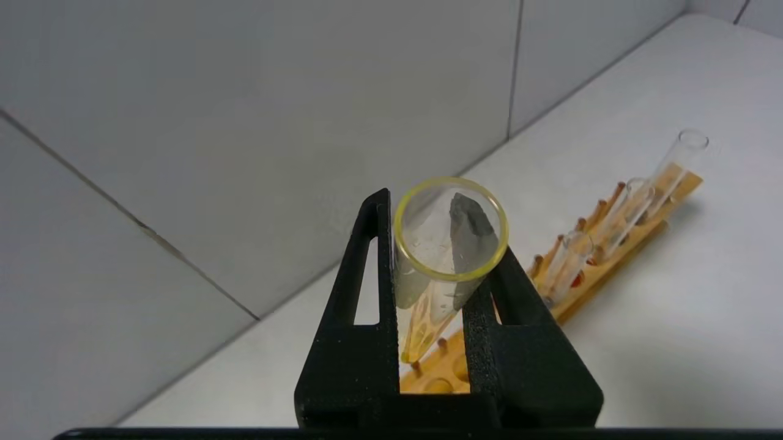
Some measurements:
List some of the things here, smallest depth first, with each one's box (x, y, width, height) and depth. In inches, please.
- wooden test tube rack: [400, 172, 302, 222], 12.6 in
- glass test tube: [539, 230, 54, 79], 13.1 in
- glass test tube: [593, 177, 63, 87], 14.6 in
- glass test tube: [646, 129, 63, 89], 19.6 in

